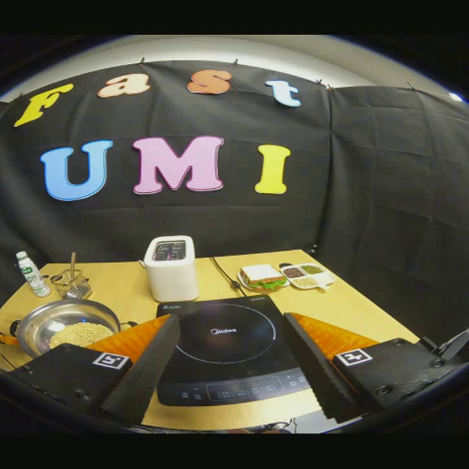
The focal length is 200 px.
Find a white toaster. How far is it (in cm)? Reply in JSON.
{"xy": [172, 268], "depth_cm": 44.1}
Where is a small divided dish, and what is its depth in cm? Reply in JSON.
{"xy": [307, 275], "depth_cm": 64.1}
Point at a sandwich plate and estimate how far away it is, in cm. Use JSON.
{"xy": [262, 277], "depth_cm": 57.3}
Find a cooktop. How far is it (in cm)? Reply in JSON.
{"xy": [227, 342], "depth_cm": 32.9}
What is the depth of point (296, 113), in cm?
72.7
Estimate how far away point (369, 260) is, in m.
0.844
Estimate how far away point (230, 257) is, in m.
0.825
